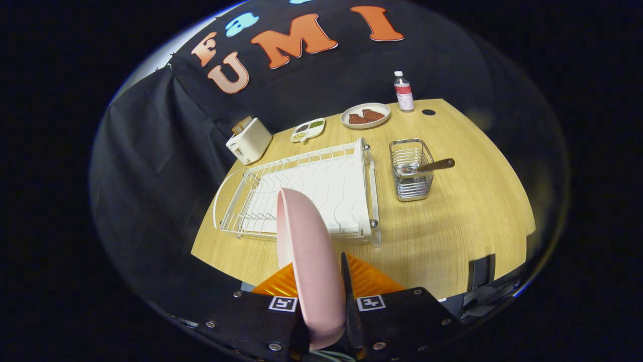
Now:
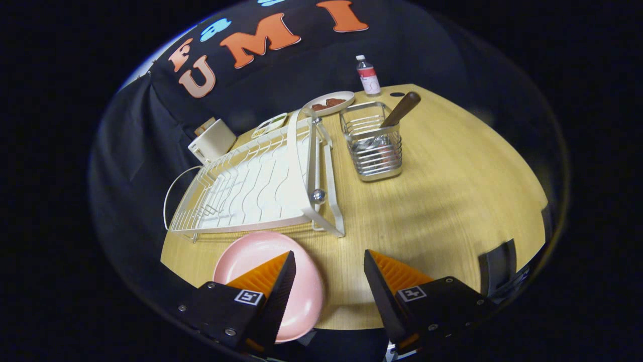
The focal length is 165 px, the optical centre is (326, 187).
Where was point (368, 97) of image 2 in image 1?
[402, 112]
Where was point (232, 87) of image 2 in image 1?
[266, 86]
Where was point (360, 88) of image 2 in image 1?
[394, 101]
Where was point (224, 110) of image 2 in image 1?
[258, 108]
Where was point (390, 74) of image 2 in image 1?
[421, 87]
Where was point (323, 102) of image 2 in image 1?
[360, 113]
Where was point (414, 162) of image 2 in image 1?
[437, 187]
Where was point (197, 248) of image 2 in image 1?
[243, 244]
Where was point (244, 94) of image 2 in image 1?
[279, 95]
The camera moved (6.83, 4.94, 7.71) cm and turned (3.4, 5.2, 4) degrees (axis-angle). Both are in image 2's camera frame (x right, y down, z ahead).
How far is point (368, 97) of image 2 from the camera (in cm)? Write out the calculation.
In image 1: (402, 112)
Lens distortion: too large to triangulate
Estimated depth ≈ 46.6 cm
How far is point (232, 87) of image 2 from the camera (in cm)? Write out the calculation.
In image 1: (266, 86)
Lens distortion: too large to triangulate
Estimated depth ≈ 56.6 cm
